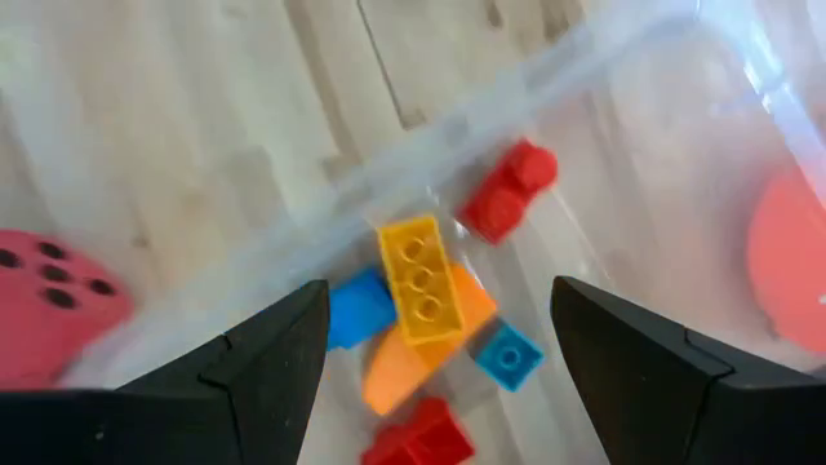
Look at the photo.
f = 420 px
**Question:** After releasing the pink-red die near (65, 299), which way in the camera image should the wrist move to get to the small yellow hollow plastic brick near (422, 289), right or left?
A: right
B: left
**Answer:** A

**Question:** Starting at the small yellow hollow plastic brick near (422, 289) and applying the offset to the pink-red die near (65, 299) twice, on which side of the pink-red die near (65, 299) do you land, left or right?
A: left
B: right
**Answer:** A

